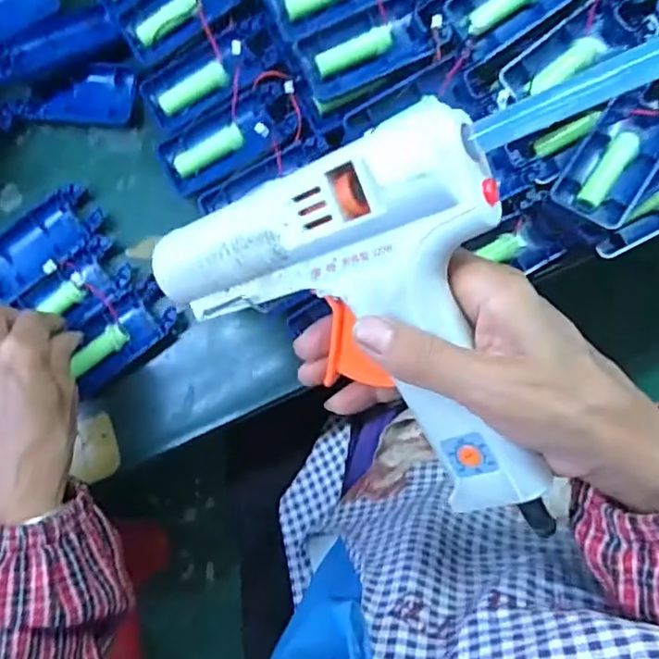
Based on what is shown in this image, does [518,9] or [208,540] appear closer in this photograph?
[518,9]

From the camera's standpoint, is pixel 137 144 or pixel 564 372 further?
pixel 137 144

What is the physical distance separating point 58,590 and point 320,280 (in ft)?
0.702

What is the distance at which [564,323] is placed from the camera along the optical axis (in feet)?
0.731

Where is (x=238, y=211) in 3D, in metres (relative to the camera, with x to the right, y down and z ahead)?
(-0.040, -0.052, 0.259)

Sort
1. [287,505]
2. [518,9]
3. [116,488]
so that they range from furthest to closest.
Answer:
[116,488] > [287,505] > [518,9]

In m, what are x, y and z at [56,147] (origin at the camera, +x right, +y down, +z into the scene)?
(-0.199, -0.133, 0.429)

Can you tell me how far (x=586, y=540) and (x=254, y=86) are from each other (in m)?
0.327

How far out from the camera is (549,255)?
382 millimetres

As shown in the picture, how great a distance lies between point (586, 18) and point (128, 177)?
1.027 ft

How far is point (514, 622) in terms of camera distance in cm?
24.9

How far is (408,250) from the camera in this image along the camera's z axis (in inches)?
8.80

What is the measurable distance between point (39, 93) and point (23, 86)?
1.1cm

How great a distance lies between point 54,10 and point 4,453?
0.311m

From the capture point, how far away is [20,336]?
1.080ft

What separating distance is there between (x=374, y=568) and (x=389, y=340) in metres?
0.170

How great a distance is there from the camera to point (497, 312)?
226 millimetres

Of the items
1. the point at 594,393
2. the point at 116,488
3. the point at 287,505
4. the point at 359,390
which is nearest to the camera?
the point at 594,393

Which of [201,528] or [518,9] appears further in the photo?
[201,528]

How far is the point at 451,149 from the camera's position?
7.88 inches

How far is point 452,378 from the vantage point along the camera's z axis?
0.714 feet

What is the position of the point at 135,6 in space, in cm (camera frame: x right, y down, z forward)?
(-13.3, -22.1, 40.3)

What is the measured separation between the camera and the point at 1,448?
0.311m
